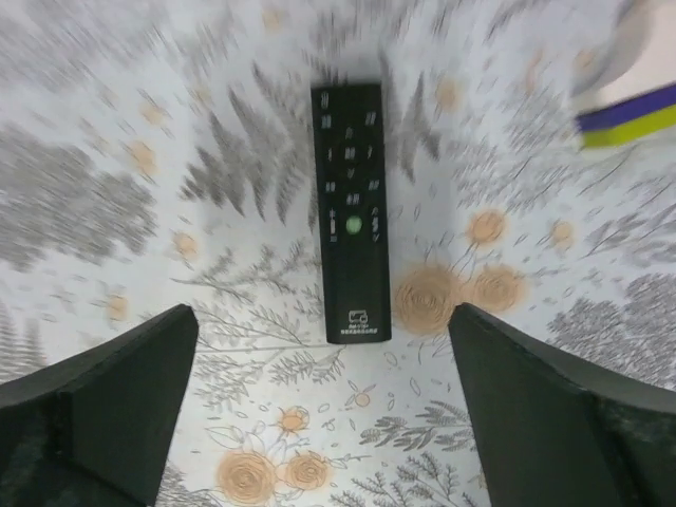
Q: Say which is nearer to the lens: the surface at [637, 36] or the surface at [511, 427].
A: The surface at [511, 427].
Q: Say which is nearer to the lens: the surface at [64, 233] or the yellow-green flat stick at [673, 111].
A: The yellow-green flat stick at [673, 111].
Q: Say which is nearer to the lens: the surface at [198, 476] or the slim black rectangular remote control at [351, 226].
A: The slim black rectangular remote control at [351, 226].
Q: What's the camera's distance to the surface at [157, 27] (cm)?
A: Approximately 25.9 cm.
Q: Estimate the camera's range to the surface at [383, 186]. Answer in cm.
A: Approximately 25.9 cm.
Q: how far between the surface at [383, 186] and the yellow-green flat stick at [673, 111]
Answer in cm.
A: Approximately 14.9 cm.
